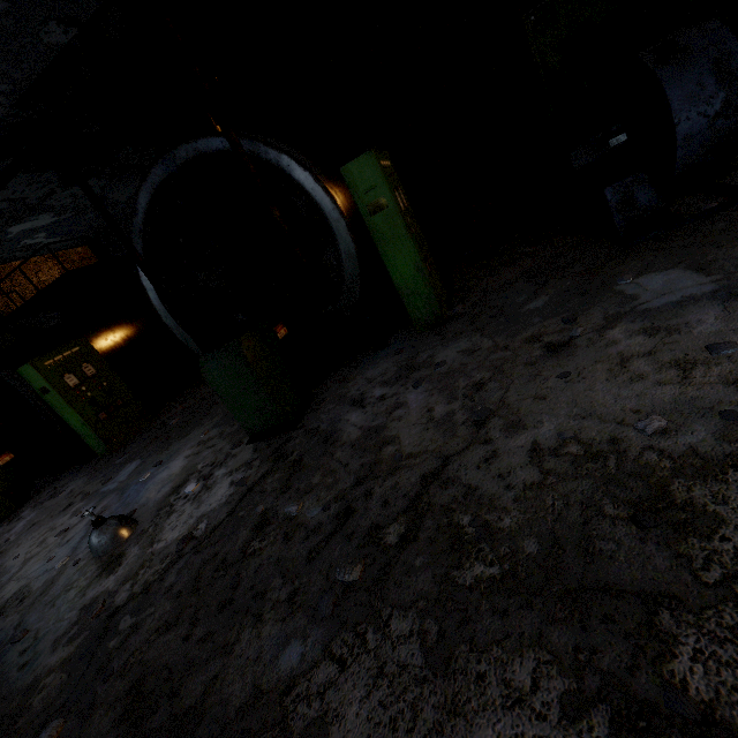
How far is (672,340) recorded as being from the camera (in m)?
2.82

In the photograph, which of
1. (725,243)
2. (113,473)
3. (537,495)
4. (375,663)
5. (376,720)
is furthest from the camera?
(113,473)

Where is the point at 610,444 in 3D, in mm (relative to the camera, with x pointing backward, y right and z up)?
(-2295, 1502, -470)

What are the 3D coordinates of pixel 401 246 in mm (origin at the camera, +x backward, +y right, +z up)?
(-4922, 438, 1638)

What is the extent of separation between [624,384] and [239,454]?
431cm

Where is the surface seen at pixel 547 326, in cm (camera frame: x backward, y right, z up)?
(-390, 188, 44)

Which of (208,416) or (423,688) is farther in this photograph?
(208,416)

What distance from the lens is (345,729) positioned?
1.68 m

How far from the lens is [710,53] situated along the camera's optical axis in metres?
3.65

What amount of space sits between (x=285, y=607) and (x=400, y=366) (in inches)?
120

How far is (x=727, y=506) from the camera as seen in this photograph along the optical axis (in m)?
1.71

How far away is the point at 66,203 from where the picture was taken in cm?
1318

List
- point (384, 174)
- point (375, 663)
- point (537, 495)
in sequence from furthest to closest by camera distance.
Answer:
point (384, 174), point (537, 495), point (375, 663)

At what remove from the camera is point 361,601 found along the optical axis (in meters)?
2.19

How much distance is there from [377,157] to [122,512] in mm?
5804

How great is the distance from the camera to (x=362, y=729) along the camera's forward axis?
5.40 ft

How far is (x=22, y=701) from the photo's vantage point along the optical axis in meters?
2.83

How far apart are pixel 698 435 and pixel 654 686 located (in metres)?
1.35

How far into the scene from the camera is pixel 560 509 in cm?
209

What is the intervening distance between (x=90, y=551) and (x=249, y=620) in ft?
10.2

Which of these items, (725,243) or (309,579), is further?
(725,243)

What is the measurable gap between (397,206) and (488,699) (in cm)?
469
